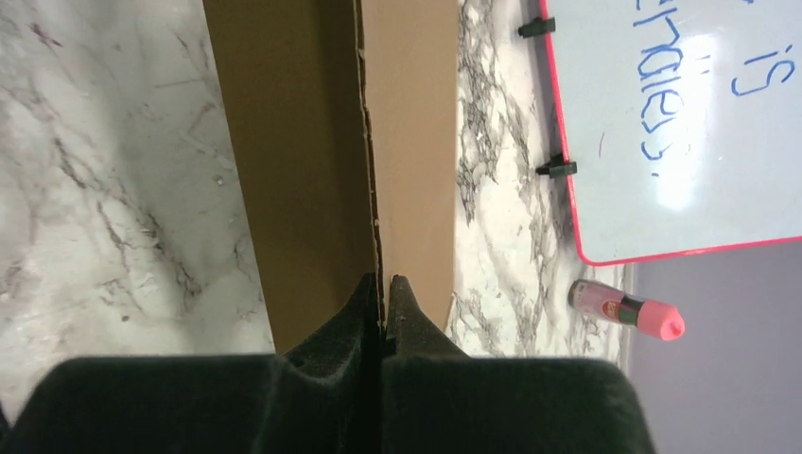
For the cardboard at (305, 117) to get to the whiteboard at (677, 80), it must be dragged across the image to the right.
Pushing the cardboard at (305, 117) to the whiteboard at (677, 80) moves it, in depth from the camera, farther
The way the cardboard at (305, 117) must go, vertically in the frame, to land at the pink-capped bottle is down.
The pink-capped bottle is the target; the vertical direction the whiteboard at (677, 80) needs to travel in the image is down.
Distance to the camera of the pink-capped bottle, compared with the cardboard at (305, 117): farther.
Carrying the pink-capped bottle to the cardboard at (305, 117) means a horizontal move to the left in the frame.
